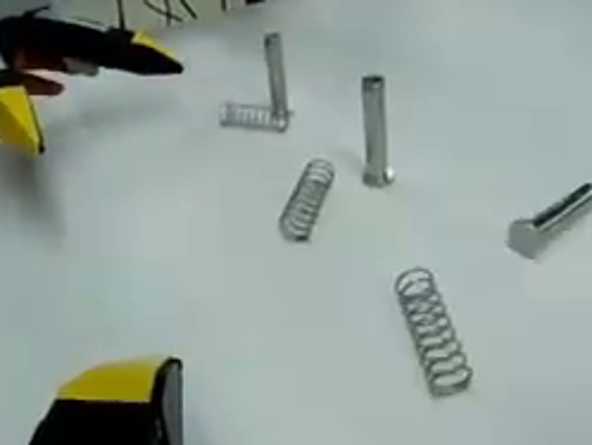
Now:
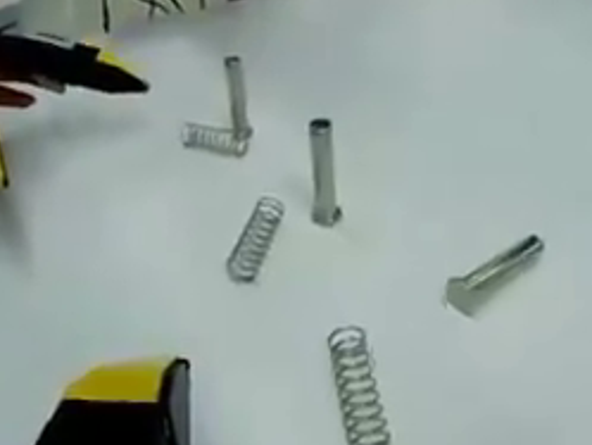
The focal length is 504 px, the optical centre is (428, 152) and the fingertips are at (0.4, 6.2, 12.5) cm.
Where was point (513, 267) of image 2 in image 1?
[571, 213]
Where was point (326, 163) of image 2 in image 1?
[379, 121]
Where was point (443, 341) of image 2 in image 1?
[509, 283]
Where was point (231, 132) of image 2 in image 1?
[271, 109]
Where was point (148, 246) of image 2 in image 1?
[191, 214]
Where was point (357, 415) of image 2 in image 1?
[432, 356]
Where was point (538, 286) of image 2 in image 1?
out of view
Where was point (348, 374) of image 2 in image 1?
[418, 317]
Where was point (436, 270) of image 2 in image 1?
[495, 216]
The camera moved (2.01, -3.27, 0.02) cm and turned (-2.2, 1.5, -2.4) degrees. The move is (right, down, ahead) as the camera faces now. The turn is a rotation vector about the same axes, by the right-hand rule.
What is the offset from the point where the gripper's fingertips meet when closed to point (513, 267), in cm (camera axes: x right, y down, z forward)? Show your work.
Match in image 1: (571, 213)
Lens distortion: small
With the camera's turn undone = (571, 213) rotated by (2.2, -1.5, 2.4) degrees = (554, 199)
Parallax in y = 199 - 267 = -68 px
Pixels from centre = 199 - 152 = 47 px
Depth = (focal length * move down - pixels from centre * move ahead) / parallax = (504 * (-3.27) - 47 * 0.02) / (-68) = (-1648.08 - 0.94) / (-68) = -1649.02 / (-68) = 24.3 cm
Right of the camera ~ 4.2 cm
Down from the camera ~ 5.7 cm
From the fingertips = (right, down, depth) - fingertips = (4.2, 5.7, 24.3) - (0.4, 6.2, 12.5) = (3.8, -0.5, 11.8) cm
Is that point where the fingertips would close? no
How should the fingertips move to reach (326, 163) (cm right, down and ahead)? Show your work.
Match in image 1: (379, 121)
Lens distortion: small
With the camera's turn undone = (379, 121) rotated by (2.2, -1.5, 2.4) degrees = (367, 99)
Parallax in y = 99 - 163 = -64 px
Pixels from centre = 99 - 152 = -53 px
Depth = (focal length * move down - pixels from centre * move ahead) / parallax = (504 * (-3.27) - (-53) * 0.02) / (-64) = (-1648.08 - (-1.06)) / (-64) = -1647.02 / (-64) = 25.7 cm
Right of the camera = (x - centre x) * depth / focal length = (326 - 428) * 25.7 / 504 = -5.2 cm
Down from the camera = (y - centre y) * depth / focal length = (163 - 152) * 25.7 / 504 = 0.6 cm
From the fingertips = (right, down, depth) - fingertips = (-5.2, 0.6, 25.7) - (0.4, 6.2, 12.5) = (-5.6, -5.6, 13.2) cm
Is that point where the fingertips would close? no
